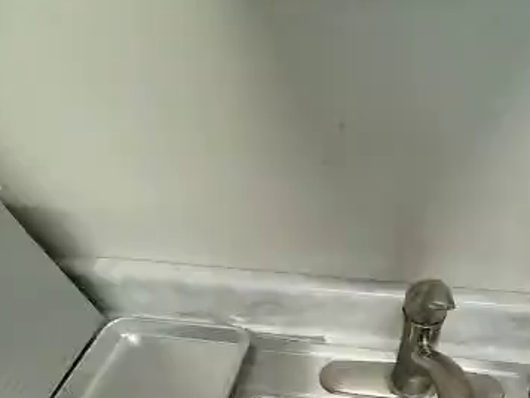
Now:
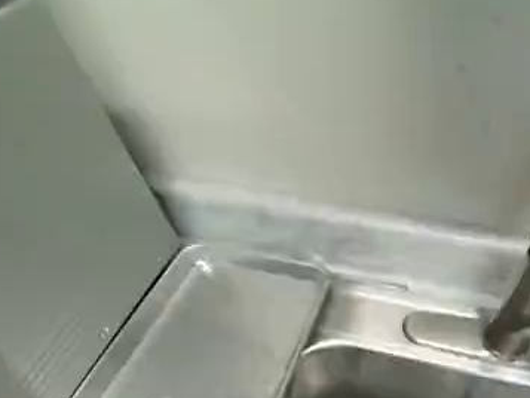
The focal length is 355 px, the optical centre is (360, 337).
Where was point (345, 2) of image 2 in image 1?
[216, 118]
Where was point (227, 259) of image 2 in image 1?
[152, 328]
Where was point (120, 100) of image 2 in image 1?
[34, 197]
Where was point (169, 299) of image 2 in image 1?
[95, 373]
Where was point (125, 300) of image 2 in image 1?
[47, 382]
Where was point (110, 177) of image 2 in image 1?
[23, 271]
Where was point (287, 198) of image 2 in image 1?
[202, 269]
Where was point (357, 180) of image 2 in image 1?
[261, 251]
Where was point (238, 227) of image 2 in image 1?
[160, 299]
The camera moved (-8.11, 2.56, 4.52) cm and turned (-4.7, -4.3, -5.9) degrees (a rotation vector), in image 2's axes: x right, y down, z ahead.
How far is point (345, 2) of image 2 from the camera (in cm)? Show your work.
Match in image 1: (216, 118)
Lens distortion: too large to triangulate
Depth by eye ≈ 29.9 cm
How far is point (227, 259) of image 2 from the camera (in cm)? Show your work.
Match in image 1: (152, 328)
Lens distortion: small
Corrected for the turn = (152, 328) rotated by (4.7, 4.3, 5.9) degrees = (188, 280)
Shift in x = 188 - 227 = -39 px
Pixels from centre = 188 - 360 = -172 px
Depth = (focal length * move right - pixels from centre * move ahead) / shift = (355 * (-8.11) - (-172) * 4.52) / (-39) = (-2879.05 - (-777.44)) / (-39) = -2101.61 / (-39) = 53.9 cm
